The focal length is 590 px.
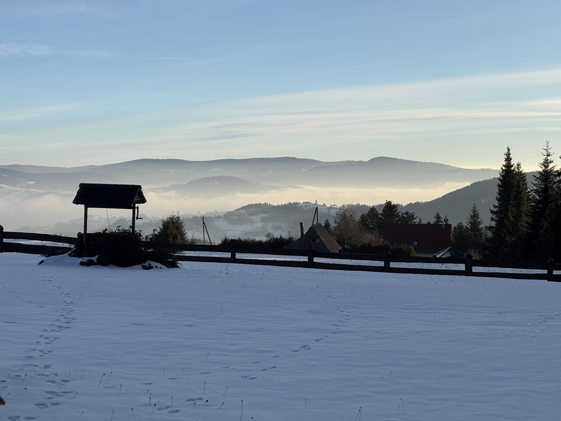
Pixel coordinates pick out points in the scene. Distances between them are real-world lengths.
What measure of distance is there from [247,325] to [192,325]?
113 centimetres

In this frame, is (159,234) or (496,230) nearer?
(159,234)

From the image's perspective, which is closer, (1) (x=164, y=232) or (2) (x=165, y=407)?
(2) (x=165, y=407)

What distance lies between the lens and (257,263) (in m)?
26.4

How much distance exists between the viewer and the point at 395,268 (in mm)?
24500

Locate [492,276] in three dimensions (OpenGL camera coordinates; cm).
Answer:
(879, -271, -2452)

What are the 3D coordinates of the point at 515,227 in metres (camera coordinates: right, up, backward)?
(20.65, -1.47, -52.00)

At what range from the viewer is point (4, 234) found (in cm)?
2725

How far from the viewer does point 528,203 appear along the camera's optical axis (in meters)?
53.9

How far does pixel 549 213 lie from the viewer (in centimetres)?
3919

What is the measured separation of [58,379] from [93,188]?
19725 mm

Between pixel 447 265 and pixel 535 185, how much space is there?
10.0m

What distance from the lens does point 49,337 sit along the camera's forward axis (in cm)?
1048

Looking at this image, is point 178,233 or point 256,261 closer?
point 256,261

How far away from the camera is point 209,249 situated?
25984 millimetres

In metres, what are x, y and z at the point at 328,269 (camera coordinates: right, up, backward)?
(2.12, -2.57, -26.05)

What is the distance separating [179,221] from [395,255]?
2812 cm

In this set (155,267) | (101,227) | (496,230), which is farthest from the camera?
(496,230)

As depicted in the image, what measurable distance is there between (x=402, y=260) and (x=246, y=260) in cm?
684

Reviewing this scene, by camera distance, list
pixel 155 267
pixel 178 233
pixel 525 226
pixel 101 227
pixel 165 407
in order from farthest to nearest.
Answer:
pixel 178 233
pixel 525 226
pixel 101 227
pixel 155 267
pixel 165 407

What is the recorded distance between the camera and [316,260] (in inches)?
1761

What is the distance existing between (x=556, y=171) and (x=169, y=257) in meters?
33.3

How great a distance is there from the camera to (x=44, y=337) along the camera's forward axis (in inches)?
410
